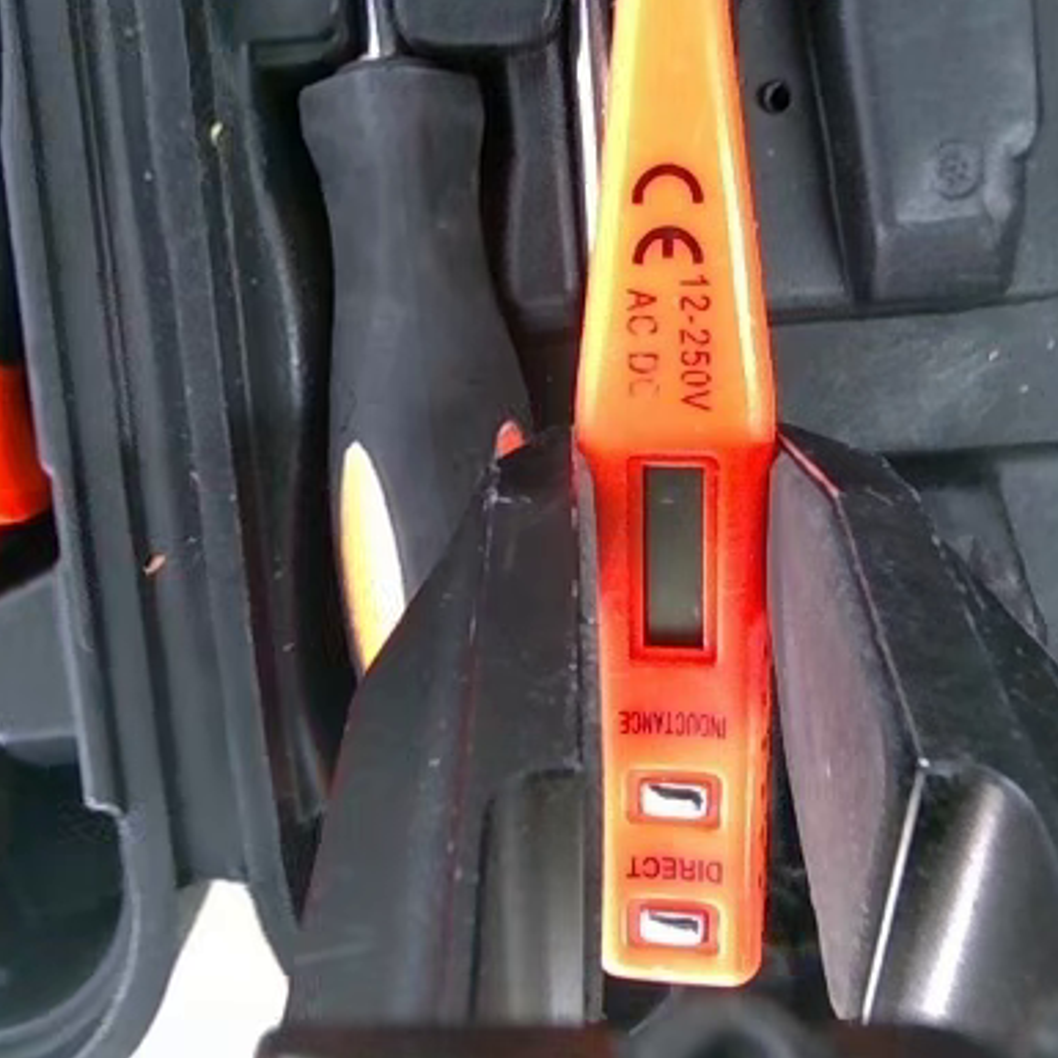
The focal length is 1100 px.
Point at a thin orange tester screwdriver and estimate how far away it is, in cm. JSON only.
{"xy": [674, 364], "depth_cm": 9.4}
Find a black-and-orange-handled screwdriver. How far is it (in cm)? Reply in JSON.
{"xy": [430, 402], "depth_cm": 10.8}
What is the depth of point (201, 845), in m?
0.11
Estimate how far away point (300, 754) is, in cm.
11.5
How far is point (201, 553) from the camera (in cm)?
11.0
